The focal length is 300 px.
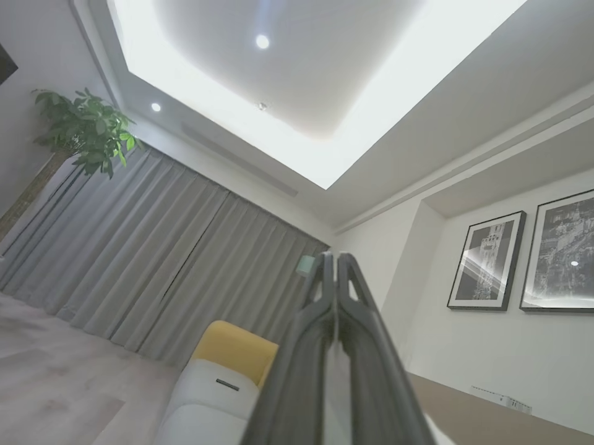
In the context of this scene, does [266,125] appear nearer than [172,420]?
No

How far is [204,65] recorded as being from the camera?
2.77 metres

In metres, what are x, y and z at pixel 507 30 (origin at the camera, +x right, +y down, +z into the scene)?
(1.077, -0.995, 1.441)

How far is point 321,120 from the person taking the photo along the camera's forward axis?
103.93 inches

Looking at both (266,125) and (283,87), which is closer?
(283,87)

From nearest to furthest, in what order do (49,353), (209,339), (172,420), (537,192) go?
(172,420), (537,192), (49,353), (209,339)

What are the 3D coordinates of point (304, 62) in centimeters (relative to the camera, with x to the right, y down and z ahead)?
(5.6, -117.1, 225.2)

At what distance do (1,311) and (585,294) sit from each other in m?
3.86

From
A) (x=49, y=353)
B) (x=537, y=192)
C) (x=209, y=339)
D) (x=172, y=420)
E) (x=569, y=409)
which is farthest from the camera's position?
(x=209, y=339)

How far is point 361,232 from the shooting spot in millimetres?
3237

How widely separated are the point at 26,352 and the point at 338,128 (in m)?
2.73

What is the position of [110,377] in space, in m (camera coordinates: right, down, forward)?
(-1.349, 1.131, 2.260)

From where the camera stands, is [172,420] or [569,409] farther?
[172,420]

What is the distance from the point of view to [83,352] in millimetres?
2535

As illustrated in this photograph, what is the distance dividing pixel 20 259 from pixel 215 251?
6.104 feet

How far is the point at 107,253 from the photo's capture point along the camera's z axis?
341.3 cm

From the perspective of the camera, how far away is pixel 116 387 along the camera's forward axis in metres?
2.13

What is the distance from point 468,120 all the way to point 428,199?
0.63 meters

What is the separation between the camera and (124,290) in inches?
132.20

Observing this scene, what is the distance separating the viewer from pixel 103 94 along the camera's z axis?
335.1 centimetres

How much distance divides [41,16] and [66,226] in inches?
78.07

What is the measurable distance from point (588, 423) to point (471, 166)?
1.57 metres

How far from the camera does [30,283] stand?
3.17 meters
